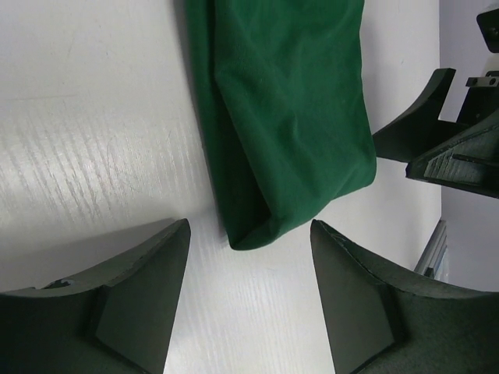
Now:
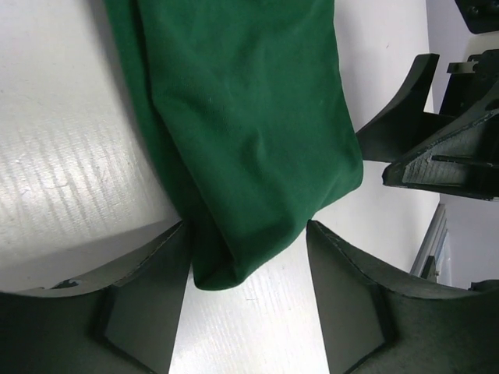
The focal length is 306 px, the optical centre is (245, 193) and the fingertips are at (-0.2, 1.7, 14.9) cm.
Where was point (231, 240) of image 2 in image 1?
[268, 200]
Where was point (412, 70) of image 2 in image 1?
[431, 81]
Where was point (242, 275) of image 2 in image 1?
[275, 233]
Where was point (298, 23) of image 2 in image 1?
[330, 29]
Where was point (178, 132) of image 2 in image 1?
[233, 103]
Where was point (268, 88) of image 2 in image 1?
[302, 81]
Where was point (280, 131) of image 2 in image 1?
[309, 119]
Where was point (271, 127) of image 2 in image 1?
[302, 115]
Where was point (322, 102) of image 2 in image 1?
[344, 101]
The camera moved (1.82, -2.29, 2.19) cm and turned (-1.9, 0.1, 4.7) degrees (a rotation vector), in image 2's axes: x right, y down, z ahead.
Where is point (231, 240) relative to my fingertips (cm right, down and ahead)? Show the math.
In image 1: (268, 200)
Lens distortion: small
With the camera's turn undone = (268, 200) rotated by (1.9, -0.1, -4.7) degrees = (268, 188)
Parallax in y = 188 - 240 = -52 px
Pixels from centre = 188 - 193 = -5 px
Depth = (focal length * move down - pixels from centre * move ahead) / parallax = (306 * (-2.29) - (-5) * 2.19) / (-52) = (-700.74 - (-10.95)) / (-52) = -689.79 / (-52) = 13.3 cm
Right of the camera = (x - centre x) * depth / focal length = (231 - 245) * 13.3 / 306 = -0.6 cm
Down from the camera = (y - centre y) * depth / focal length = (240 - 193) * 13.3 / 306 = 2.0 cm
From the fingertips = (right, down, depth) - fingertips = (-0.6, 2.0, 13.3) - (-0.2, 1.7, 14.9) = (-0.4, 0.3, -1.6) cm
Between the fingers? maybe
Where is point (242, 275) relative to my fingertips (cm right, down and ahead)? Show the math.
In image 1: (275, 233)
Lens distortion: small
With the camera's turn undone = (275, 233) rotated by (1.9, -0.1, -4.7) degrees = (277, 220)
Parallax in y = 220 - 275 = -55 px
Pixels from centre = 220 - 193 = 27 px
Depth = (focal length * move down - pixels from centre * move ahead) / parallax = (306 * (-2.29) - 27 * 2.19) / (-55) = (-700.74 - 59.13) / (-55) = -759.87 / (-55) = 13.8 cm
Right of the camera = (x - centre x) * depth / focal length = (242 - 245) * 13.8 / 306 = -0.1 cm
Down from the camera = (y - centre y) * depth / focal length = (275 - 193) * 13.8 / 306 = 3.7 cm
From the fingertips = (right, down, depth) - fingertips = (-0.1, 3.7, 13.8) - (-0.2, 1.7, 14.9) = (0.1, 2.0, -1.1) cm
Between the fingers? yes
